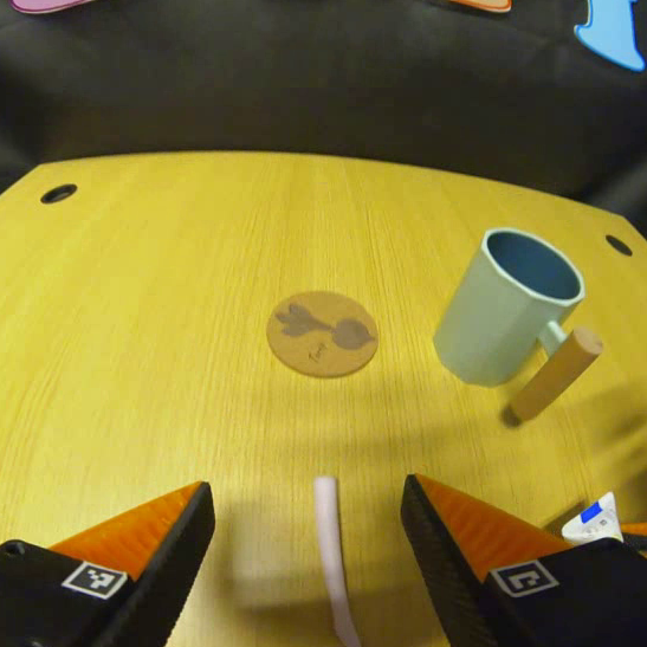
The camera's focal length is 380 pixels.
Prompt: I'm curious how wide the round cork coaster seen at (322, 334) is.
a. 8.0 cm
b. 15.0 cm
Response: a. 8.0 cm

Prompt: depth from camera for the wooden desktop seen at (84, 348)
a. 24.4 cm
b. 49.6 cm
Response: a. 24.4 cm

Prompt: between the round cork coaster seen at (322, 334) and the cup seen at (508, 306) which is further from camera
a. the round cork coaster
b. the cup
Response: a. the round cork coaster

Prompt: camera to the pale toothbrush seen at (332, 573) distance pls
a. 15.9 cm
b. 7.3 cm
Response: a. 15.9 cm

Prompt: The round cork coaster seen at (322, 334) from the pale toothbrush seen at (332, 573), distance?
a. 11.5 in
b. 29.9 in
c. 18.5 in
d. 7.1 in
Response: d. 7.1 in

